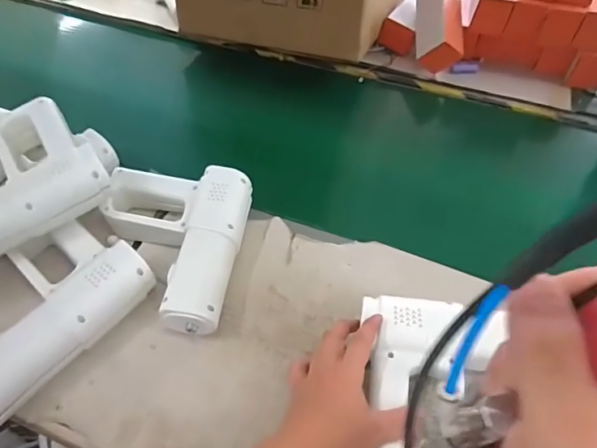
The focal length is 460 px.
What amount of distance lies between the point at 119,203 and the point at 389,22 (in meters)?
0.620

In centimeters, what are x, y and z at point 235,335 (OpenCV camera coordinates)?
(-7.0, 12.4, 51.0)

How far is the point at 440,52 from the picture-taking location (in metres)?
0.826

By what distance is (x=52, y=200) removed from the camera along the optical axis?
0.501m

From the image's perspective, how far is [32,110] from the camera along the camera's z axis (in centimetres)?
58.0

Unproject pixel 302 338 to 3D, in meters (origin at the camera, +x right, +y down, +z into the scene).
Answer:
(0.004, 0.128, 0.516)

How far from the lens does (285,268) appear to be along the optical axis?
56.8 centimetres

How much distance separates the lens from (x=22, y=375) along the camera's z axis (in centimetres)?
43.1

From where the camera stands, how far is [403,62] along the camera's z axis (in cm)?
89.8

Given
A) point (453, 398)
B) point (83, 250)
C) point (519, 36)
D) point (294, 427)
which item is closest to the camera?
point (453, 398)

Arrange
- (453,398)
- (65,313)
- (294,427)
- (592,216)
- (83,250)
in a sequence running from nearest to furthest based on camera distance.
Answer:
(592,216) < (453,398) < (294,427) < (65,313) < (83,250)

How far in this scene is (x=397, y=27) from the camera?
89.9cm

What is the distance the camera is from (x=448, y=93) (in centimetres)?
85.4

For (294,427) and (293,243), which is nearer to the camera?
(294,427)

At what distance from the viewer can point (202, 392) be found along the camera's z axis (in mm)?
471

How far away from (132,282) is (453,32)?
0.687 m

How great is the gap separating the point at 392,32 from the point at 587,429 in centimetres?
87.6

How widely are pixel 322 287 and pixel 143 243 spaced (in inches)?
9.29

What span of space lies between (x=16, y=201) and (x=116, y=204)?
0.447 feet

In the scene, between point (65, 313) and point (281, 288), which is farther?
point (281, 288)

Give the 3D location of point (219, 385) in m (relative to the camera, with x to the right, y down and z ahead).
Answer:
(-0.083, 0.169, 0.477)

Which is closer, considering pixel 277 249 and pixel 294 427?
pixel 294 427

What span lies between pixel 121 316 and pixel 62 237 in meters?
0.123
